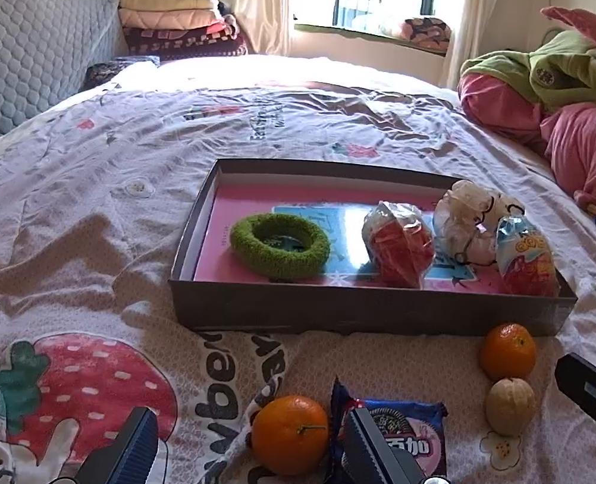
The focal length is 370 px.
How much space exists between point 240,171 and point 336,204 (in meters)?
0.110

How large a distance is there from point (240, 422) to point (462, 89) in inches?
46.56

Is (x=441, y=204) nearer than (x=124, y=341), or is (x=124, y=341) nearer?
(x=124, y=341)

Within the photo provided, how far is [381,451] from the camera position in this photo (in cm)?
8.4

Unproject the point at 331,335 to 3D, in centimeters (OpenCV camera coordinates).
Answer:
(2.1, 5.6, 21.6)

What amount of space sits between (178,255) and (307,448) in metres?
0.145

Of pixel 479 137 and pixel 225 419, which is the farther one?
pixel 479 137

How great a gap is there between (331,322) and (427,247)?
0.085 m

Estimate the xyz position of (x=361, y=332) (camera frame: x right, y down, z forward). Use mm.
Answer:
(40, 55, 221)

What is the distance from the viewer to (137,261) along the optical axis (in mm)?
262

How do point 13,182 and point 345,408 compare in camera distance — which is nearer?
point 345,408

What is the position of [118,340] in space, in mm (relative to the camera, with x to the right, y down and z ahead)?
(-103, 54, 187)

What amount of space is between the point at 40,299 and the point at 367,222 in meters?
0.249

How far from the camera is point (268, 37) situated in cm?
233.1

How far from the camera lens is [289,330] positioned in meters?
0.218

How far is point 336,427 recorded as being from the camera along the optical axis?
150mm

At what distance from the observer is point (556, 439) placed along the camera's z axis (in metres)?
0.162

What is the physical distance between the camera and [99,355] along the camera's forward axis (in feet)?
0.567

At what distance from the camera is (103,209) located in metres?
0.296

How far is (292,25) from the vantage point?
2395 millimetres

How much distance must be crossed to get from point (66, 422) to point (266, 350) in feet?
0.383

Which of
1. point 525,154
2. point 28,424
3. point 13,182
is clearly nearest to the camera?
point 28,424

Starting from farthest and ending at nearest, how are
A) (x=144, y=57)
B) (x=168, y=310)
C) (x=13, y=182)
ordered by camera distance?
1. (x=144, y=57)
2. (x=13, y=182)
3. (x=168, y=310)
